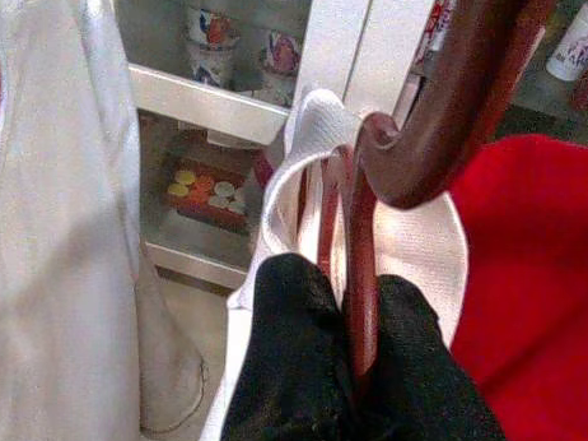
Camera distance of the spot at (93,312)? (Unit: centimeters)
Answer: 28.1
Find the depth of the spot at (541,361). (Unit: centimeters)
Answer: 19.5
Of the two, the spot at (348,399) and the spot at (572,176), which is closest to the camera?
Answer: spot at (348,399)
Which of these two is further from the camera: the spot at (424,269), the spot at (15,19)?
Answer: spot at (15,19)
